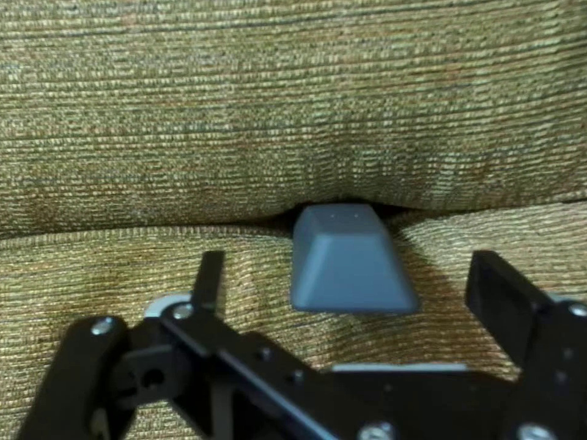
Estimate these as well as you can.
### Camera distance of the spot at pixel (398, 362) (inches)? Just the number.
8.2

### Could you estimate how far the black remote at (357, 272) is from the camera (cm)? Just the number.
15.3

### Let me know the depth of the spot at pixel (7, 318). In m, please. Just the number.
0.197

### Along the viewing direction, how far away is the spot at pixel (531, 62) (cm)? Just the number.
19.6

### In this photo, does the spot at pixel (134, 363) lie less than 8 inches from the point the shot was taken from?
yes

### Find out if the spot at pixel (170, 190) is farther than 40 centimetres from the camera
no

